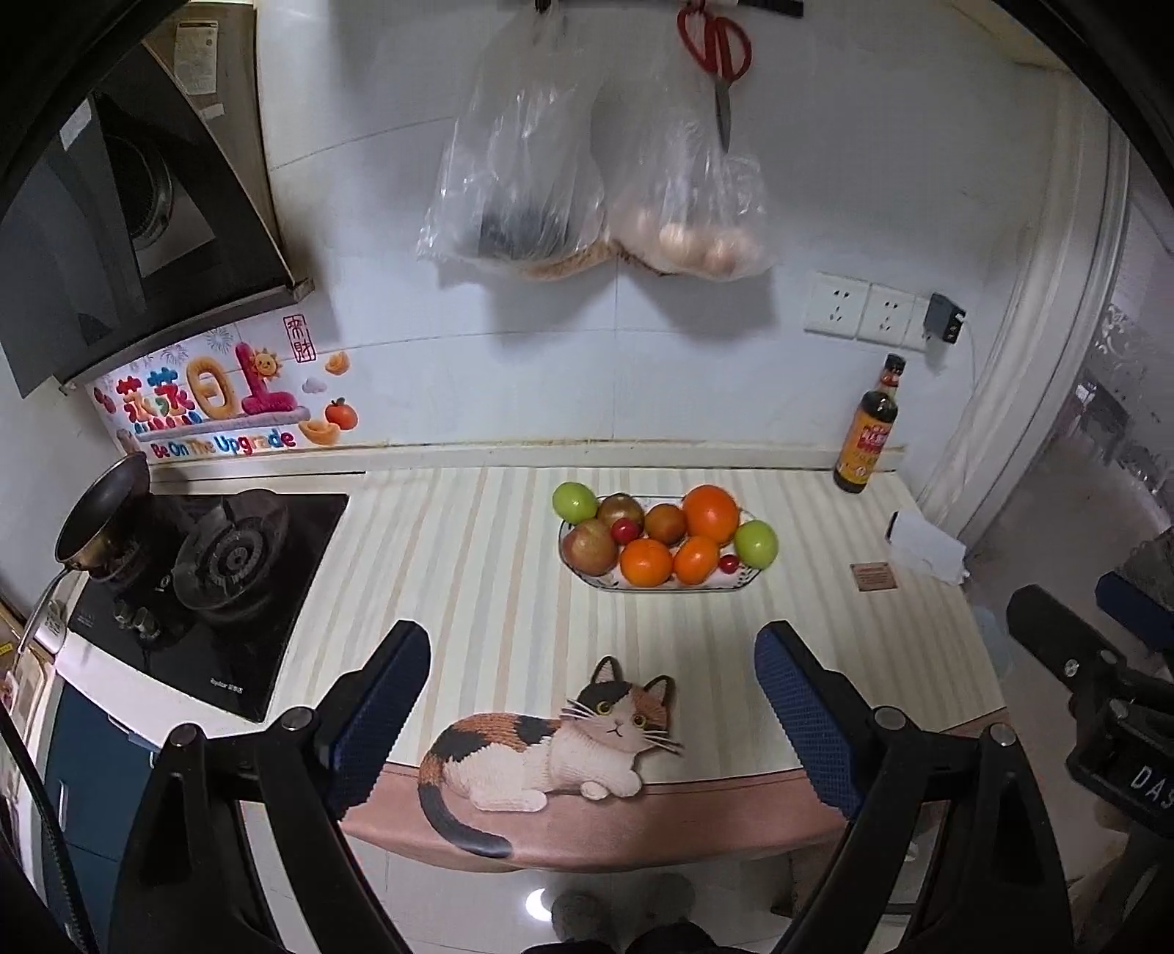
- width check, the reddish apple vs 3 cm: is it wider
A. Yes
B. No
- A
- Camera distance of the gas hob?
A. 31.7 cm
B. 50.5 cm
C. 80.7 cm
D. 19.8 cm
- B
- distance from the gas hob seen at (213, 580) to the oval patterned dish seen at (676, 586)?
A. 17.4 cm
B. 69.1 cm
C. 8.7 cm
D. 34.6 cm
- B
- The reddish apple is how far from the camera?
A. 51.6 cm
B. 154.4 cm
C. 89.3 cm
- A
- In three-dimensional space, how far apart are the cat-shaped mat seen at (543, 740) and the reddish apple seen at (590, 546)?
A. 12.6 cm
B. 39.7 cm
C. 22.4 cm
- C
- Which is further off, the oval patterned dish or the cat-shaped mat?
A. the oval patterned dish
B. the cat-shaped mat
- A
